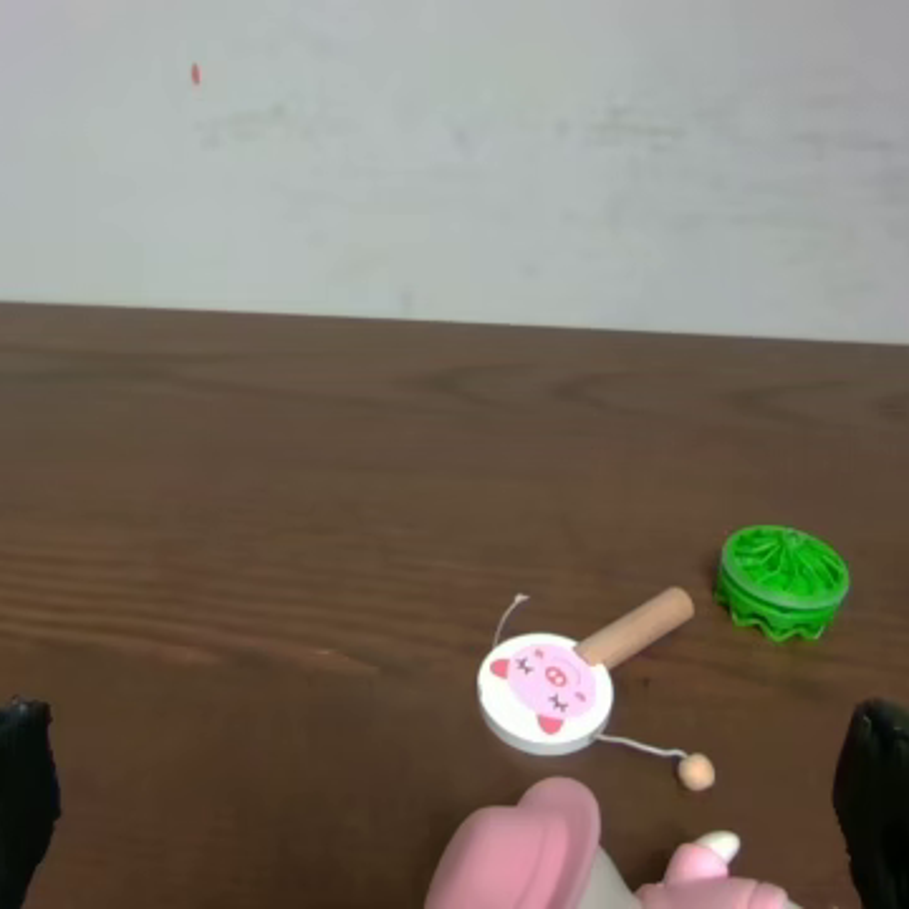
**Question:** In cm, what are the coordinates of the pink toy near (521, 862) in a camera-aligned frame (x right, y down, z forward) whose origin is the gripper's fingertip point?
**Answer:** (2.1, 6.6, 10.6)

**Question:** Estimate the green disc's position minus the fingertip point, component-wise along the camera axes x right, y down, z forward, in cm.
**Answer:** (14.6, 1.7, 24.6)

